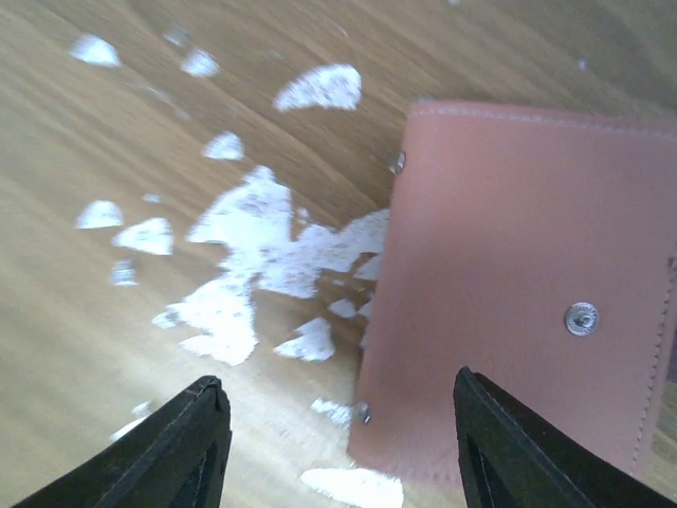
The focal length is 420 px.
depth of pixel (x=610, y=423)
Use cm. ~11.1 cm
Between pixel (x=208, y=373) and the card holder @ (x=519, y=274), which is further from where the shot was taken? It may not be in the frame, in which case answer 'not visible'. pixel (x=208, y=373)
